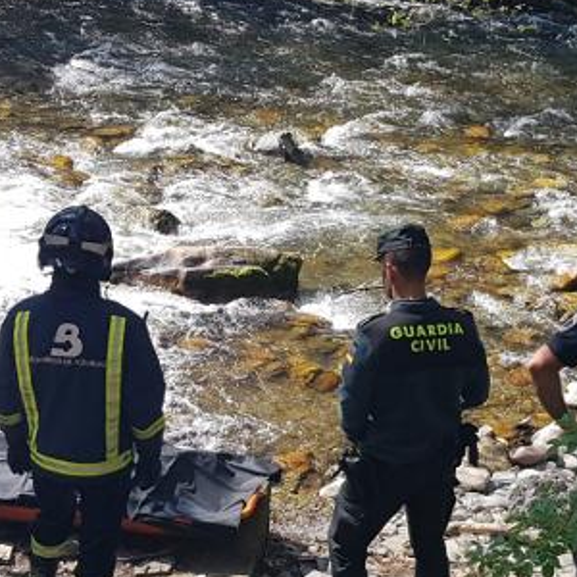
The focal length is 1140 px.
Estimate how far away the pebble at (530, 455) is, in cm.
768.4
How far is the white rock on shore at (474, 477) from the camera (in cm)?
735.2
